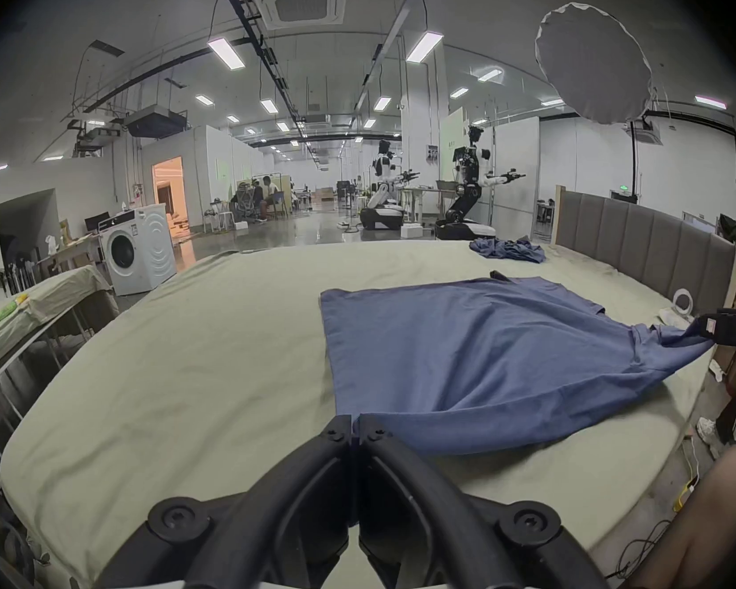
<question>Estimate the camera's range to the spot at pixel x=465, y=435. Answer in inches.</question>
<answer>The spot at pixel x=465, y=435 lies at roughly 6.2 inches from the camera.</answer>
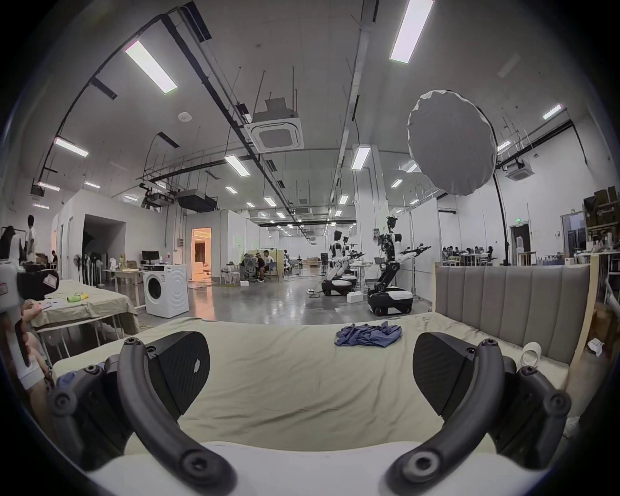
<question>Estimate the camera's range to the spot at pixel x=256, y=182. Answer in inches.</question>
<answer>The spot at pixel x=256, y=182 lies at roughly 306.1 inches from the camera.</answer>
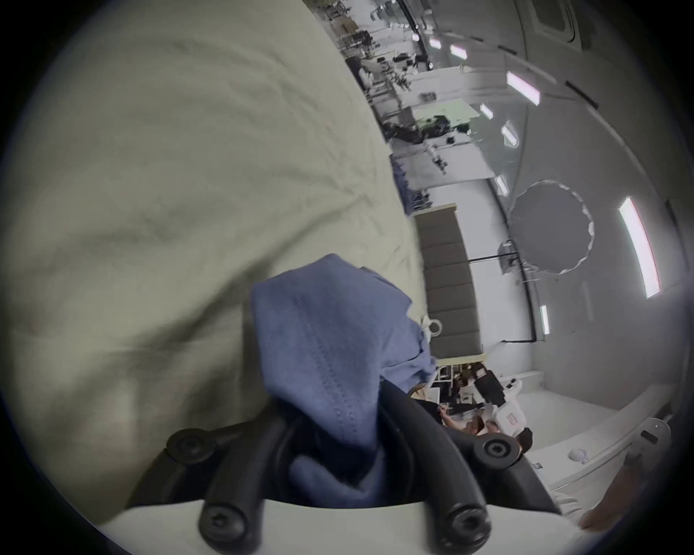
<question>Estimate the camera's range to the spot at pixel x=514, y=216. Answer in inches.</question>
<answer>The spot at pixel x=514, y=216 lies at roughly 54.0 inches from the camera.</answer>
